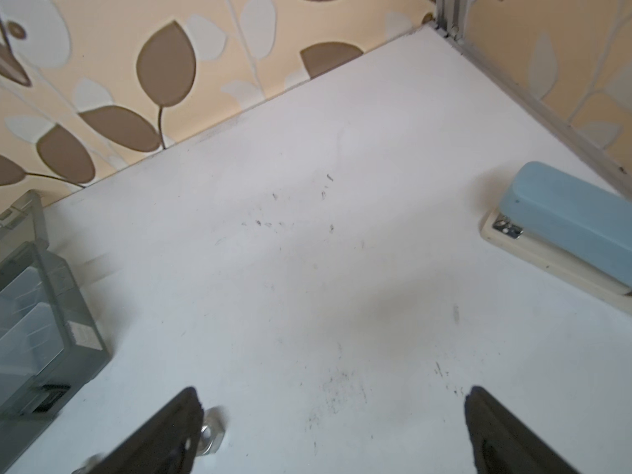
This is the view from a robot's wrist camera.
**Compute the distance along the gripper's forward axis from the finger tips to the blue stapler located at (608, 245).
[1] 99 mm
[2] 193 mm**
1

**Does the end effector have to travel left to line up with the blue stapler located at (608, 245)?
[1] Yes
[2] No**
2

